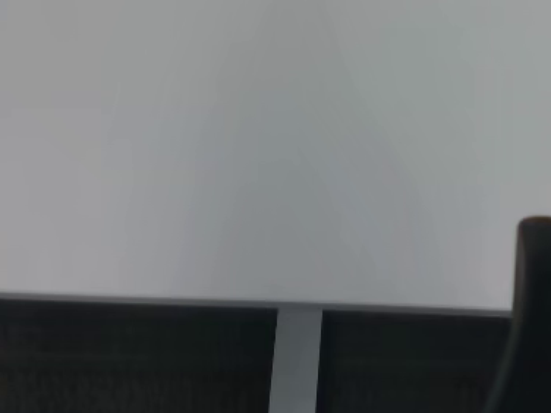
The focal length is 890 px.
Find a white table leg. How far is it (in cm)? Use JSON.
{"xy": [292, 397], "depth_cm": 127.3}
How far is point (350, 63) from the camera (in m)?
0.545
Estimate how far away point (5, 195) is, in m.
0.510
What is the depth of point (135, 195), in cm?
50.9
